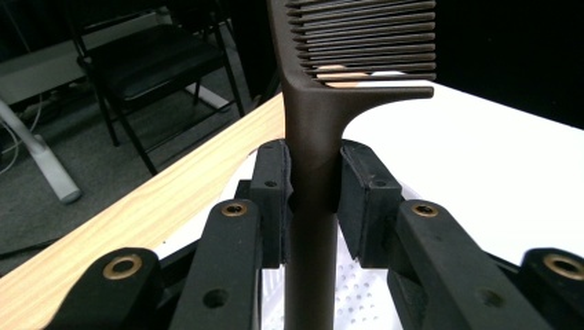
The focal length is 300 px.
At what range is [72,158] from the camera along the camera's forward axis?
129.1 centimetres

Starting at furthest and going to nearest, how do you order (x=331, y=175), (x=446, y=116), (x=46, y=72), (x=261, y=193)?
(x=46, y=72) → (x=446, y=116) → (x=331, y=175) → (x=261, y=193)

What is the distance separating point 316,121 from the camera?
9.4 centimetres

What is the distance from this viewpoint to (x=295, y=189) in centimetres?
10.1

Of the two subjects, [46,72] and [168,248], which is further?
[46,72]

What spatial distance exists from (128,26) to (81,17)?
0.575 metres

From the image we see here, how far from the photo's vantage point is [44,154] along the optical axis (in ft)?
4.116

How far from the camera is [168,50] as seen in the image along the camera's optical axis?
1.041 metres

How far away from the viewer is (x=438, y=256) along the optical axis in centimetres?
5.8

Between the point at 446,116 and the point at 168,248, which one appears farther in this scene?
the point at 446,116

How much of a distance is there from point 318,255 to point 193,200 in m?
0.249

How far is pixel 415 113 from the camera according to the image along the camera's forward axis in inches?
15.14

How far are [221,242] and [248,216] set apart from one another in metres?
0.010

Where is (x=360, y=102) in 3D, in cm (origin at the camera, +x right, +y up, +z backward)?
(2.2, 1.9, -9.3)

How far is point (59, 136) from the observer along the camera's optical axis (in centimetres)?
140.0

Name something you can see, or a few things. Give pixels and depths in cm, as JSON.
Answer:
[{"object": "comb", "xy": [313, 138], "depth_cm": 9.6}]

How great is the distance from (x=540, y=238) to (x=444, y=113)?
0.597 feet

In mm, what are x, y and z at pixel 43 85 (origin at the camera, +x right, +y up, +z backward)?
(-1013, 322, -1211)
